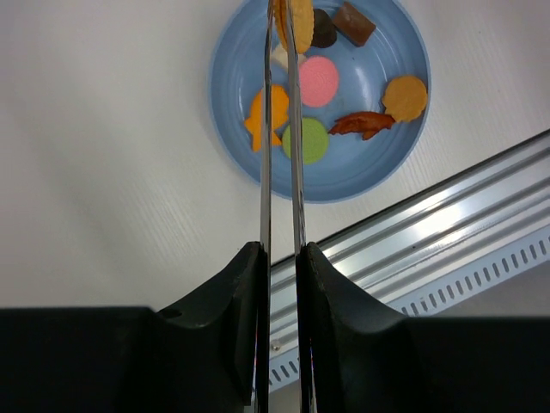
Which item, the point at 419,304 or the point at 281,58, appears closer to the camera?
the point at 281,58

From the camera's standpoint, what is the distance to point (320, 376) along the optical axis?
0.096 metres

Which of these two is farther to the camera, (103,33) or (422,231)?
(422,231)

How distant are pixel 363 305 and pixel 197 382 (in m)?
0.043

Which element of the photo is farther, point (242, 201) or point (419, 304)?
point (419, 304)

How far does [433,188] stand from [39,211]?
1.342ft

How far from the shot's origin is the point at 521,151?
344 mm

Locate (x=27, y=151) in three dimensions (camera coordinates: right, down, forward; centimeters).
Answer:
(-24.9, -5.4, 32.8)

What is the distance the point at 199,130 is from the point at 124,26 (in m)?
0.115

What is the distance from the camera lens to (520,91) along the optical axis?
0.331 metres

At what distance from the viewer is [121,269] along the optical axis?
356mm

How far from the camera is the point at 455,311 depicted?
1.242 feet

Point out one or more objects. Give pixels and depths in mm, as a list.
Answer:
- blue plate (369, 164): 332 mm
- brown block (352, 22): 293 mm
- green disc (308, 140): 320 mm
- pink disc (318, 79): 303 mm

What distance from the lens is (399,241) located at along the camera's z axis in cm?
36.0

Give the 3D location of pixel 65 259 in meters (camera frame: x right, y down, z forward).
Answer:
(-0.226, 0.055, 0.352)

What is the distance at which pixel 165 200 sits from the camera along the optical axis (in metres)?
0.341

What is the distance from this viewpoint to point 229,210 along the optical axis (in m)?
0.346

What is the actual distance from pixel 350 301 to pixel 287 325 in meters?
0.309
